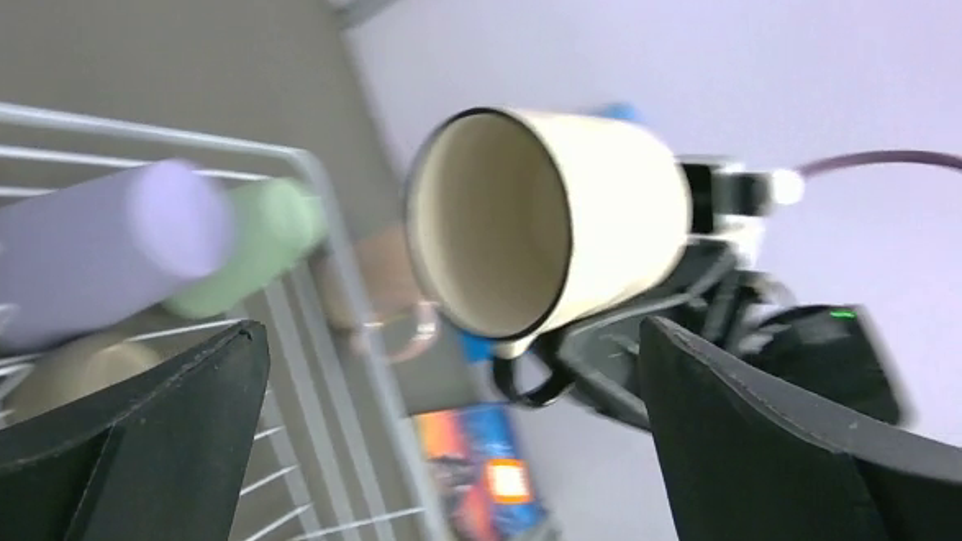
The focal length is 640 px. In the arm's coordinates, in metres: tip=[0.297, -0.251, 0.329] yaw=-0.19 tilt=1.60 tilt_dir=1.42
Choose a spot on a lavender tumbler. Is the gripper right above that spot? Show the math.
Lavender tumbler: at (97, 250)
Spot straight below the gripper: left of the image
Offset right in the image ≈ -0.022 m (as if seen from straight overhead; perspective puts the point's pixel right of the landing spot)
Offset up in the image ≈ 0.111 m
Image right, in the arm's axes = (cos(yaw), sin(yaw)) = (cos(-0.19), sin(-0.19)) = (0.982, -0.189)
Image up, in the arm's axes = (-sin(yaw), cos(yaw)) = (0.189, 0.982)
Move = offset right * image right + offset up * image up = -0.022 * (0.982, -0.189) + 0.111 * (0.189, 0.982) = (-0.001, 0.113) m
Goal = tip + move = (0.297, -0.251) + (-0.001, 0.113) = (0.296, -0.138) m
Length of the move = sqrt((-0.001)^2 + 0.113^2) = 0.113 m
Lined up (within 0.02 m)? 0.113 >= 0.02, so no
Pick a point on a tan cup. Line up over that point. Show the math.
Tan cup: at (548, 217)
Spot straight below the gripper: left of the image
Offset right in the image ≈ 0.079 m
Offset up in the image ≈ 0.108 m
Image right, in the arm's axes = (cos(yaw), sin(yaw)) = (cos(-0.19), sin(-0.19)) = (0.982, -0.189)
Image up, in the arm's axes = (-sin(yaw), cos(yaw)) = (0.189, 0.982)
Move = offset right * image right + offset up * image up = 0.079 * (0.982, -0.189) + 0.108 * (0.189, 0.982) = (0.098, 0.091) m
Goal = tip + move = (0.297, -0.251) + (0.098, 0.091) = (0.395, -0.160) m
Length of the move = sqrt(0.098^2 + 0.091^2) = 0.134 m
Lined up to begin with (within 0.02 m)? 0.134 >= 0.02, so no
